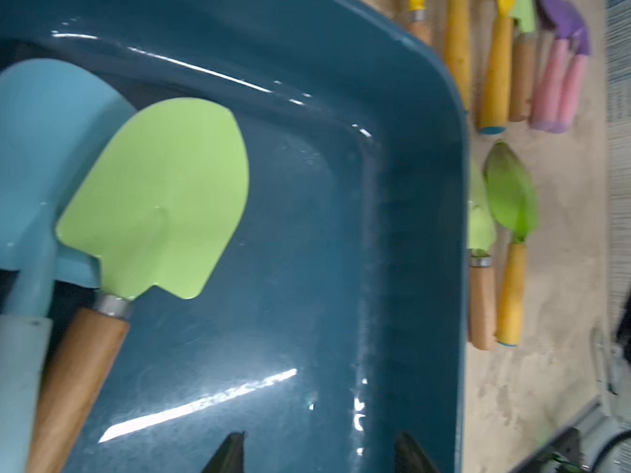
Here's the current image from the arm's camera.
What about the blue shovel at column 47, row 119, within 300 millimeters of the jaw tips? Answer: yes
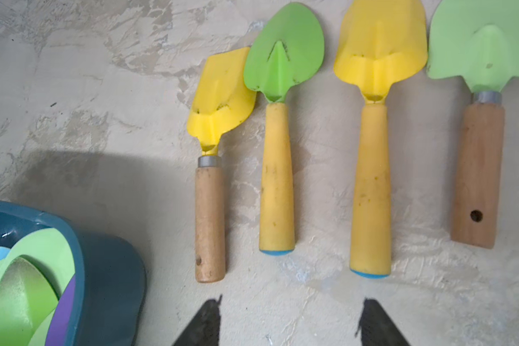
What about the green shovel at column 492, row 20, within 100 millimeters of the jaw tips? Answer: no
